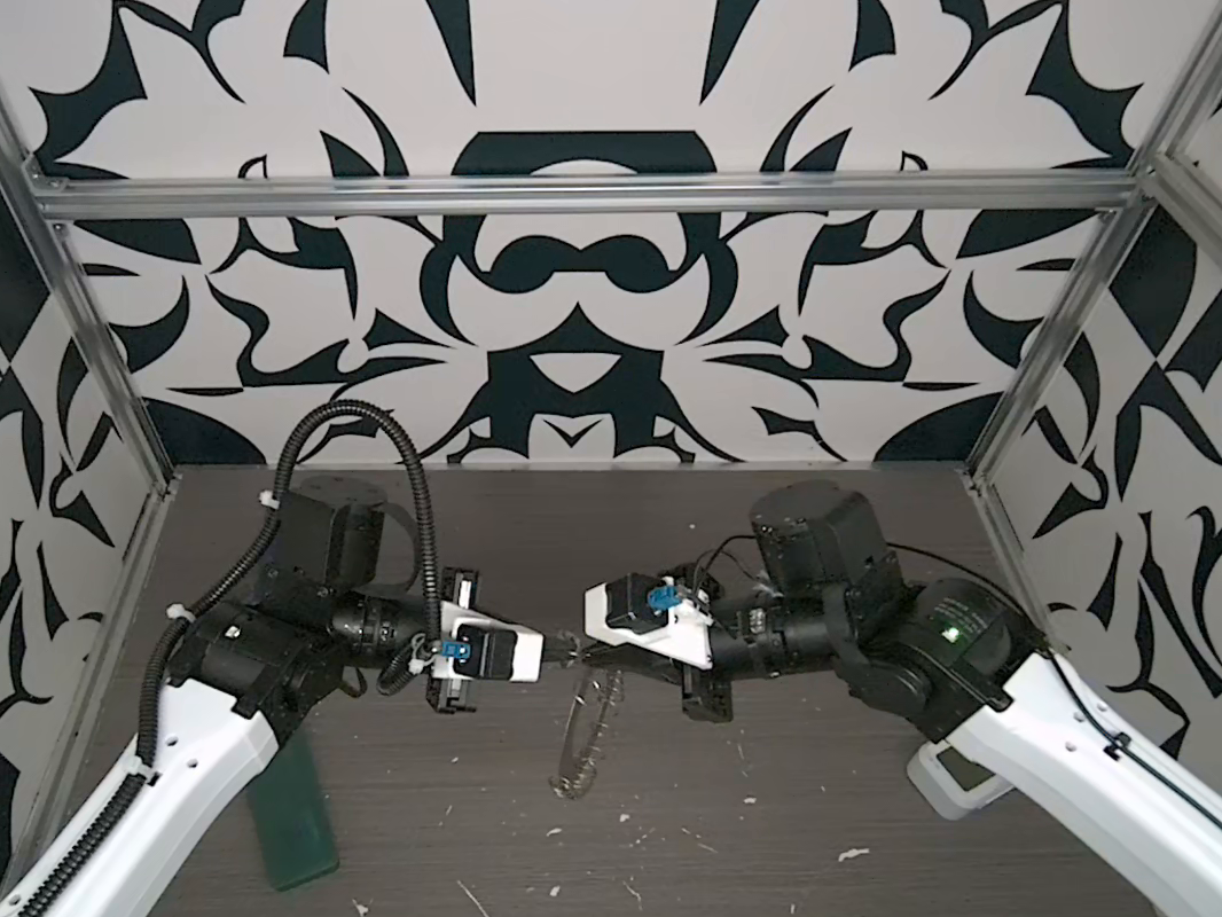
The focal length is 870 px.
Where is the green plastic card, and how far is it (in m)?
(297, 828), 0.881 m
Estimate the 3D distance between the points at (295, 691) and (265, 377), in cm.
73.6
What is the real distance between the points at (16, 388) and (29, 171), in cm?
22.7
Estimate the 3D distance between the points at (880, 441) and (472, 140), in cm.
71.1
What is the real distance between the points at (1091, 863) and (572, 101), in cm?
80.0
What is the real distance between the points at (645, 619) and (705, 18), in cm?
64.1
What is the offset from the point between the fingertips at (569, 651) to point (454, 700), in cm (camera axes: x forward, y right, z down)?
-5.5, -8.0, 2.7
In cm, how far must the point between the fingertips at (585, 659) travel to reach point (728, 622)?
12.5
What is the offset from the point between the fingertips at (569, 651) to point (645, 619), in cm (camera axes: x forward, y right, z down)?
-12.4, 4.1, -3.3
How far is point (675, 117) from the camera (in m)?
0.904
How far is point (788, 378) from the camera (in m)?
1.174
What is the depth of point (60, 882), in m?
0.421
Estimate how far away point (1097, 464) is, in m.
1.042
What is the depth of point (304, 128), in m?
0.908
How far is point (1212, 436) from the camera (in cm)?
86.5
